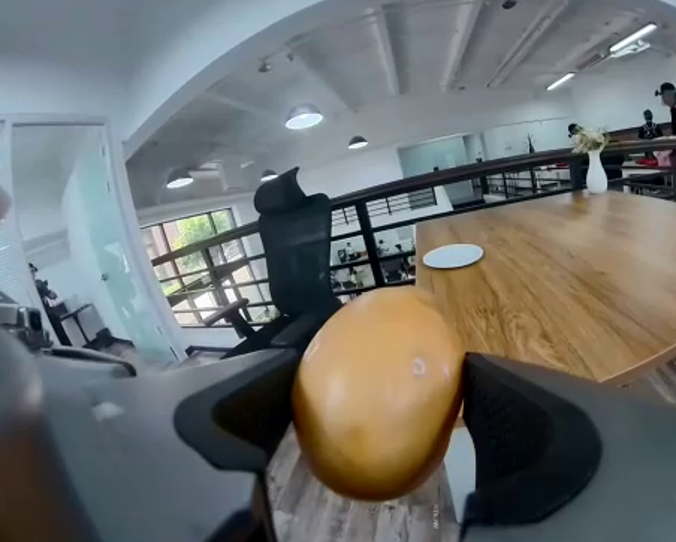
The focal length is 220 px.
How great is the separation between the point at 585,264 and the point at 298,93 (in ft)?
17.701

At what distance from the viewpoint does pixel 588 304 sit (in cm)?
20.6

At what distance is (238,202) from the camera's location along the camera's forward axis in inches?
234.30

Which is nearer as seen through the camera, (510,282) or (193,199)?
(510,282)

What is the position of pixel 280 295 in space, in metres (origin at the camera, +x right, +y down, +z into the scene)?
(-0.298, 0.129, 1.181)

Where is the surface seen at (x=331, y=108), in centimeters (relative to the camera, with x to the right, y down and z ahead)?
(-30.7, -405.1, 488.6)

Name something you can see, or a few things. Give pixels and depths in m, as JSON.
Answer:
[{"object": "golden-brown bun", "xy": [377, 391], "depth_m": 0.072}]

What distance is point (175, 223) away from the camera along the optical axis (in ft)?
17.427

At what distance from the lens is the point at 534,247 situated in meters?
0.412

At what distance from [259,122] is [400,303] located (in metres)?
6.142

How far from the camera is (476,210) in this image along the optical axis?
94.3cm

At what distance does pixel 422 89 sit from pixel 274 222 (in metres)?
6.091

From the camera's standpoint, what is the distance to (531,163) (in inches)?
31.77

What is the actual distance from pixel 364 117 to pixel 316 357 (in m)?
6.605

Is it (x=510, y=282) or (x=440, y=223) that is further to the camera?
(x=440, y=223)

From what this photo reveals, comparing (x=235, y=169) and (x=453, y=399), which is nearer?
(x=453, y=399)

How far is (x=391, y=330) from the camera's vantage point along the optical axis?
0.083 meters

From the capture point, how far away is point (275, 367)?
0.075 meters
